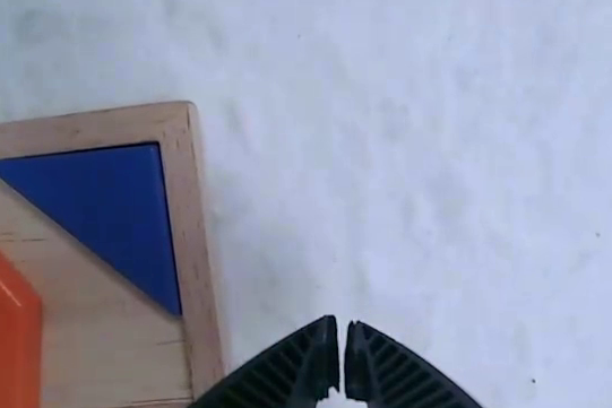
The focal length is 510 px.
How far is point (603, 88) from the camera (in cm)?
14.4
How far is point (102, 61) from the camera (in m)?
0.145
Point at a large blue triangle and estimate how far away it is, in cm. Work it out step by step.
Location: (103, 194)
Edge pixels: (81, 241), (157, 145)
Span in the image = √((157 − 81)² + (241 − 145)²) = 122 px
Real span ≈ 3.5 cm
Depth = focal length × real span ÷ span in the image = 510 × 3.5 ÷ 122 = 14.6 cm
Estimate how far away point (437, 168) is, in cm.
14.8
